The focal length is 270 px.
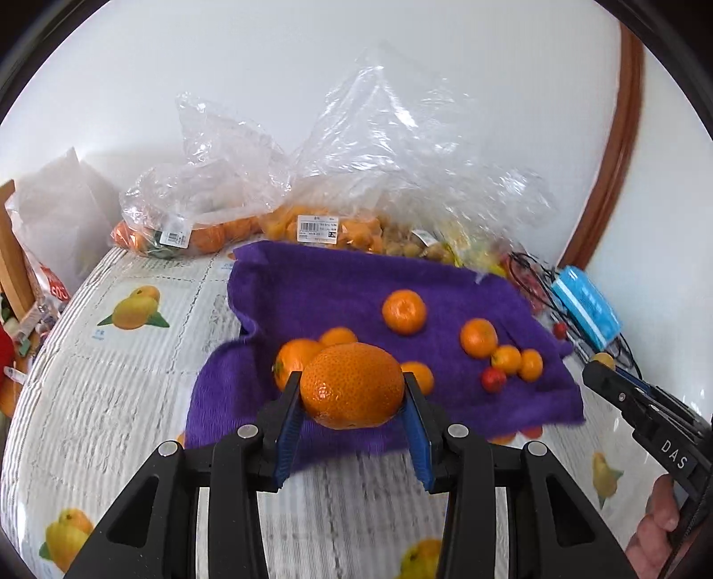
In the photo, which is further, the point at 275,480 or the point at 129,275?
the point at 129,275

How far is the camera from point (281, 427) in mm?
77

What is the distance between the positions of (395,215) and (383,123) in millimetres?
177

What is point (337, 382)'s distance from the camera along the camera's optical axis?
9.4 centimetres

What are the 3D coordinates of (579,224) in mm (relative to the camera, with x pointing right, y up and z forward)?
(593, 222, 501)

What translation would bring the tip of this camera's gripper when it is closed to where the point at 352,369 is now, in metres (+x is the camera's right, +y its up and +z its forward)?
(0.001, 0.013, -0.034)

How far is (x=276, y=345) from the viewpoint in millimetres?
223

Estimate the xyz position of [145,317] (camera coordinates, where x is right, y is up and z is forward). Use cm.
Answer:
(-20.3, -0.8, 21.3)

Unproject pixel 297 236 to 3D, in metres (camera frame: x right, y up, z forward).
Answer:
(-0.073, 0.098, 0.353)

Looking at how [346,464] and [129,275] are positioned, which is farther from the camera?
[129,275]

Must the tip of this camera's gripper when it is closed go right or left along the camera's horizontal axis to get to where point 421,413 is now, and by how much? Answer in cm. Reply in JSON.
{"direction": "right", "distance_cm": 2.3}

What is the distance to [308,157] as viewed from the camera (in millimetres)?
240

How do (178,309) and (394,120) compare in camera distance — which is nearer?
(394,120)

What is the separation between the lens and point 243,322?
0.185 m

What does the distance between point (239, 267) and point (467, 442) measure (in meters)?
0.220

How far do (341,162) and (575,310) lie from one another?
17.46 inches

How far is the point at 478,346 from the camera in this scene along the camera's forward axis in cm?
25.1

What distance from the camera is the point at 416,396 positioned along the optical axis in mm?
94

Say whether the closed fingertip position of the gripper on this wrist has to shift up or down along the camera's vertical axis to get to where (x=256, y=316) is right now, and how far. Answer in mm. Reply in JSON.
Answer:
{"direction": "up", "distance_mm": 29}

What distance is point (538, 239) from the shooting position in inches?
21.22

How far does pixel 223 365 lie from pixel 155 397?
73 millimetres

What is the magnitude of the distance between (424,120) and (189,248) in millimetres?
332

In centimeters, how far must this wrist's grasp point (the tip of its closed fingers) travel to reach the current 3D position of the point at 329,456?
7.1

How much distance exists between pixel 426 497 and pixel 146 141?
597 mm

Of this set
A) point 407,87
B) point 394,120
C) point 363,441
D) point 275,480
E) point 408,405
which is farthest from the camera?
point 407,87

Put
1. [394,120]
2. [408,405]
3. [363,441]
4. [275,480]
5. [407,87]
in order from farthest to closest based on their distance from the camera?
1. [407,87]
2. [394,120]
3. [363,441]
4. [408,405]
5. [275,480]

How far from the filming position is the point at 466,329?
0.857 feet
